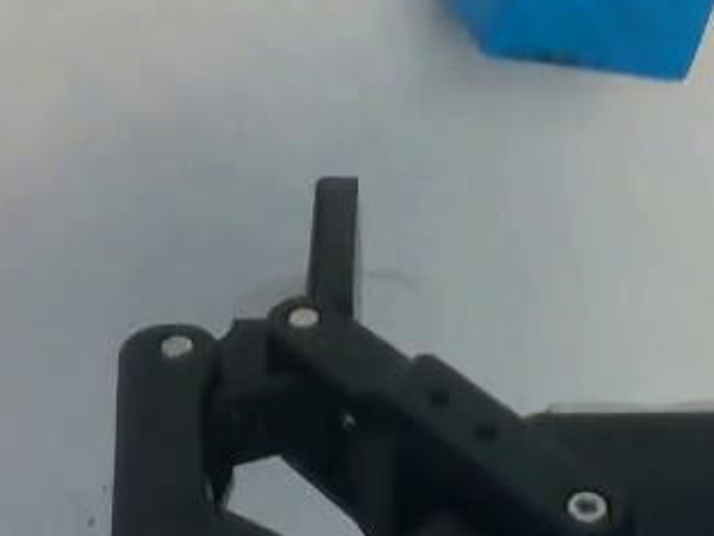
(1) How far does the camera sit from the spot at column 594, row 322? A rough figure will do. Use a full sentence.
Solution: Along the camera's viewing axis, the spot at column 594, row 322 is 41cm out.
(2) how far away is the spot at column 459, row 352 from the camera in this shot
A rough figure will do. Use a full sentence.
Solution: The z-distance from the camera to the spot at column 459, row 352 is 41cm.
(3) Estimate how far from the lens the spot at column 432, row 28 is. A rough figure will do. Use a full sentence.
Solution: From the lens, the spot at column 432, row 28 is about 35cm away.
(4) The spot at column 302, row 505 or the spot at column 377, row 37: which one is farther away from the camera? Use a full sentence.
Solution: Of the two, the spot at column 302, row 505 and the spot at column 377, row 37, the farther is the spot at column 302, row 505.
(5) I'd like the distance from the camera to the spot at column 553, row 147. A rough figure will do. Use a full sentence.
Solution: As far as I can tell, the spot at column 553, row 147 is 38cm from the camera.
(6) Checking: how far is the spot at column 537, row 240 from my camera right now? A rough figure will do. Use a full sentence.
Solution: The estimated depth of the spot at column 537, row 240 from the camera is 39cm.
